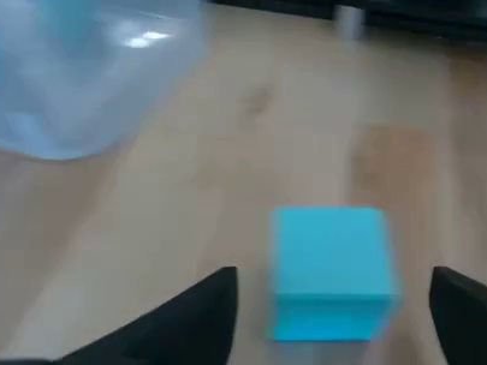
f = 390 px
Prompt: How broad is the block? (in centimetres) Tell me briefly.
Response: 2.9 cm

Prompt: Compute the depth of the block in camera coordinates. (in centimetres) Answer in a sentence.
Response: It's about 9.5 cm away.

